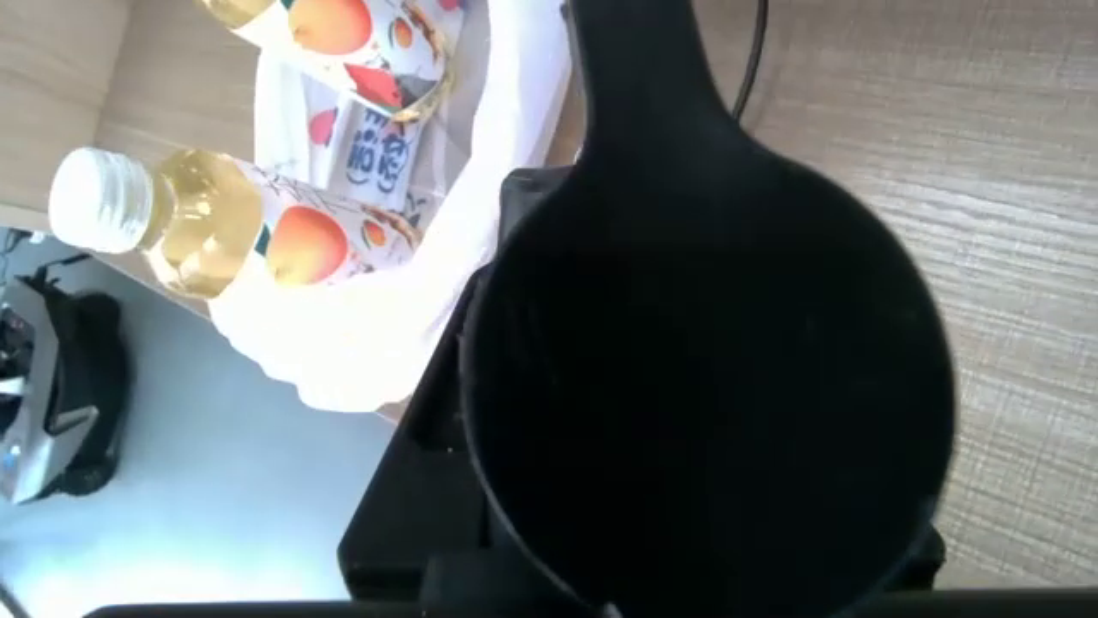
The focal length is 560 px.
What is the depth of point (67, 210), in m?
0.217
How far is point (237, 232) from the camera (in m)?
0.251
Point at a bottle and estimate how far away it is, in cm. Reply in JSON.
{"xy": [208, 212], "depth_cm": 24.5}
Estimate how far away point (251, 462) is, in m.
1.436
